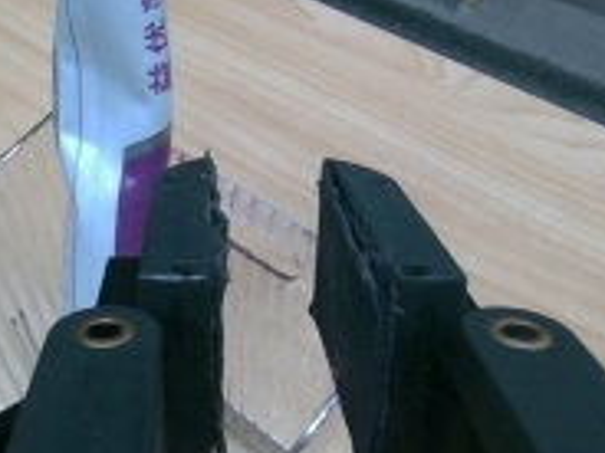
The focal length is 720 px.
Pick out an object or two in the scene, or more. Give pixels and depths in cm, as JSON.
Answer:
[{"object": "tube", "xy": [110, 60], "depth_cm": 16.8}]

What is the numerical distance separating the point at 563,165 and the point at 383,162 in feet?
0.288

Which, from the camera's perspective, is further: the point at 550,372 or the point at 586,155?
the point at 586,155

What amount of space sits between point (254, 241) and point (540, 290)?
0.558 ft

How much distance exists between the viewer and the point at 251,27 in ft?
1.350

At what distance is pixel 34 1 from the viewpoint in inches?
16.08

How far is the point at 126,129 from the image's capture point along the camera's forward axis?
17.6 cm

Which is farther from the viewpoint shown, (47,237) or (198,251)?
(47,237)

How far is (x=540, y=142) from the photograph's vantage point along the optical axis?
37.3cm

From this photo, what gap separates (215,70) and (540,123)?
0.172 m

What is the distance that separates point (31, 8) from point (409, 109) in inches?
9.07

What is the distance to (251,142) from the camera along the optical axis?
0.355 meters

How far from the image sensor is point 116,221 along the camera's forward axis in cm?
18.7

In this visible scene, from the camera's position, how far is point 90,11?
0.161 meters

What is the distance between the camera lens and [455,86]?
393 millimetres

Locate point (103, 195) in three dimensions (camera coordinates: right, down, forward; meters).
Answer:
(-0.053, -0.008, 0.185)

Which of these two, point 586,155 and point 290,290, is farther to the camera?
point 586,155

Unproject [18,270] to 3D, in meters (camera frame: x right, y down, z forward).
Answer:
(-0.090, 0.014, 0.217)
